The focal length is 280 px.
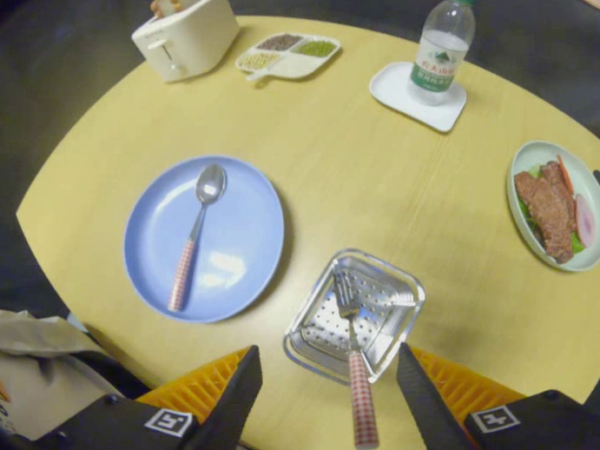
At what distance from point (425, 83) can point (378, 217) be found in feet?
0.744

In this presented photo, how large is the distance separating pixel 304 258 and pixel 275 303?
6.6 centimetres

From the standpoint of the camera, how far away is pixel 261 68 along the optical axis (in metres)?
0.406

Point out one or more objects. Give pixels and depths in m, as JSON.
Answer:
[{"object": "pale yellow wooden table", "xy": [364, 170], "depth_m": 0.336}]

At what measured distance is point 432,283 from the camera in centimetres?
28.0

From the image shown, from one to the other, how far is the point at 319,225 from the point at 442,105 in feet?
0.911

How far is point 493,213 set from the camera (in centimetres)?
29.2

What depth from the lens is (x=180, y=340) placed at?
306 mm

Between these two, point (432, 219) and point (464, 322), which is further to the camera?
point (432, 219)

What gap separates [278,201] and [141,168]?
0.260 meters

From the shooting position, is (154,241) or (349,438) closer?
(349,438)

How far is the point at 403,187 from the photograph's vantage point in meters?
0.322

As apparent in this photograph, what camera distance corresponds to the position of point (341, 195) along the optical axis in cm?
33.0

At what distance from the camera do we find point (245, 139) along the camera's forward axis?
14.87 inches

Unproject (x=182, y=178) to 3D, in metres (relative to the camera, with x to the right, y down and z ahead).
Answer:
(-0.154, -0.071, 0.347)

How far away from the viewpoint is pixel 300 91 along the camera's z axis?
394mm

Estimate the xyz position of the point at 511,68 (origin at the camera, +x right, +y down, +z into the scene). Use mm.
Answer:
(421, -394, 377)
